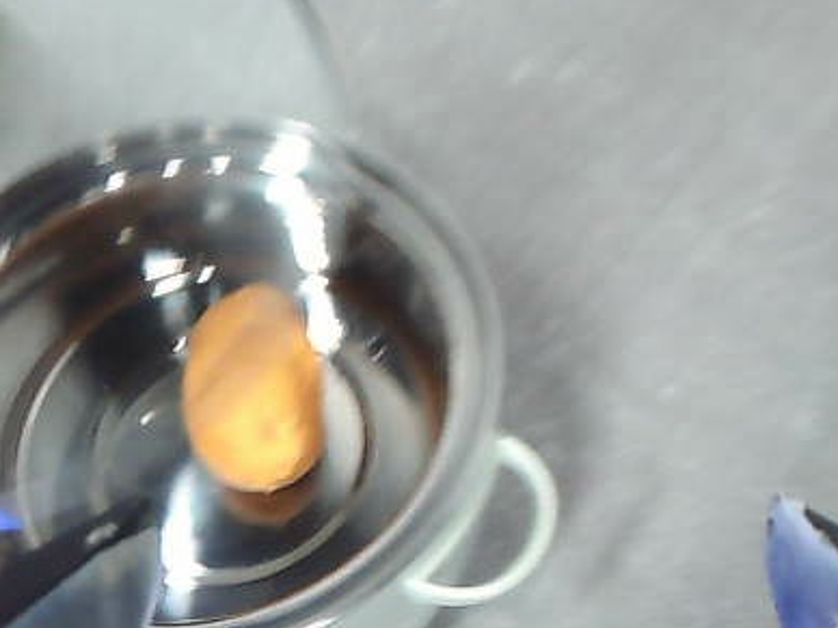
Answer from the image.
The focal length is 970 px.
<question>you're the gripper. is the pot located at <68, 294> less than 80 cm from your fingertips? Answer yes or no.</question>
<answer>yes</answer>
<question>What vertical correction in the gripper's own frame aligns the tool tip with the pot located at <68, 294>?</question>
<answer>7.5 cm down</answer>
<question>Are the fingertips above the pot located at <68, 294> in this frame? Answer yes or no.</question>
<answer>no</answer>
